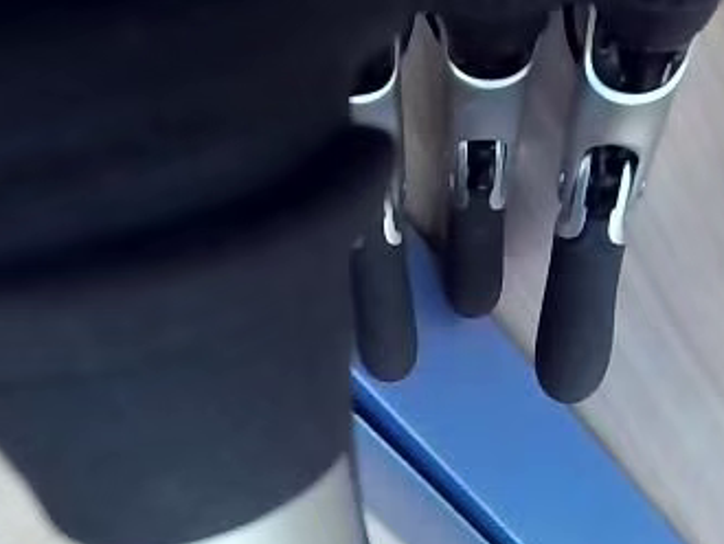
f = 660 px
[request] How far is the point at (501,246) from me, looking through this camera (mm)?
[reply] 155 mm from the camera.
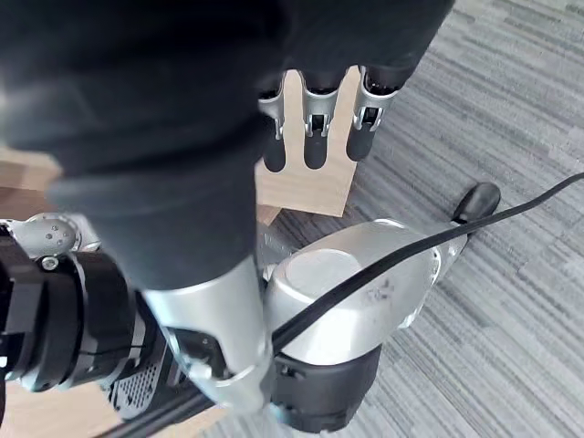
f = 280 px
[request] How far is the point at (480,32) from me, looking through this camera (mm)?
[reply] 708 mm from the camera.
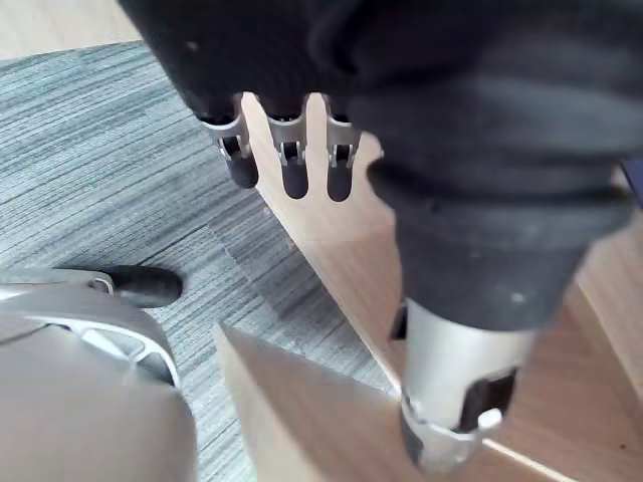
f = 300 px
[request] How far is the point at (119,389) from me, looking through this camera (mm)?
[reply] 174 mm from the camera.
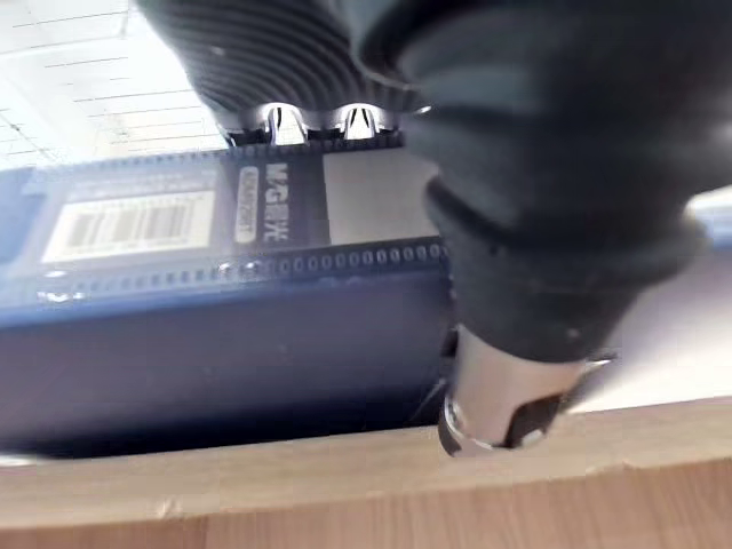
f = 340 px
[request] How far is the point at (418,212) from me, looking through this camera (mm)?
[reply] 79 mm from the camera.
